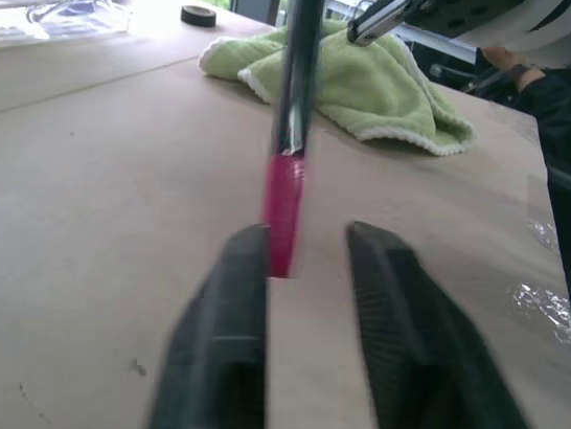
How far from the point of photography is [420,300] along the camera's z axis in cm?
7.0

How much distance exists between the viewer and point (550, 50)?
0.191 meters

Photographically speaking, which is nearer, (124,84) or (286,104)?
(286,104)

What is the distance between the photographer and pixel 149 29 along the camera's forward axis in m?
0.488

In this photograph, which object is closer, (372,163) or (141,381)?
(141,381)

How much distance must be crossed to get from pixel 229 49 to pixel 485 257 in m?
0.284

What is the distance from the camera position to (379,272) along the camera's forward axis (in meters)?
0.077

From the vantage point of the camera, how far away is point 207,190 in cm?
23.6

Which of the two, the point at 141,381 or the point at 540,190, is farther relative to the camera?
the point at 540,190

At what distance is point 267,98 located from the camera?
1.242ft

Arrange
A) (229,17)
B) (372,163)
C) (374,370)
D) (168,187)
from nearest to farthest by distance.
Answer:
1. (374,370)
2. (168,187)
3. (372,163)
4. (229,17)

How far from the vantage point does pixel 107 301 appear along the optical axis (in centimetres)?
15.8

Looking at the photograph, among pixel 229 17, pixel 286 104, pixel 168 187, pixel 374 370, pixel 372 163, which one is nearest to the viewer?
pixel 374 370

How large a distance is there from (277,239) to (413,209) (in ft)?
0.668

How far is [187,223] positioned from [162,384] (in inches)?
5.94

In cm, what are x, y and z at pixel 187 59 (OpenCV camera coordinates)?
(-10.4, -16.6, 43.8)

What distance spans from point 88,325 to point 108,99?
8.75 inches

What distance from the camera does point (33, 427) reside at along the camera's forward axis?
4.62 inches

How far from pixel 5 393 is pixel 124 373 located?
0.035 m

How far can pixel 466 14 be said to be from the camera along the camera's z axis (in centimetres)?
15.0

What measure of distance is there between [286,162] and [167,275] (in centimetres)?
9.8

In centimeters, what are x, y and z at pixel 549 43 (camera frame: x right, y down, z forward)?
(11.1, -7.2, 17.6)

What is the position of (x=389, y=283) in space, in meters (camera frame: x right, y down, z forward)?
(0.018, 0.012, 0.073)
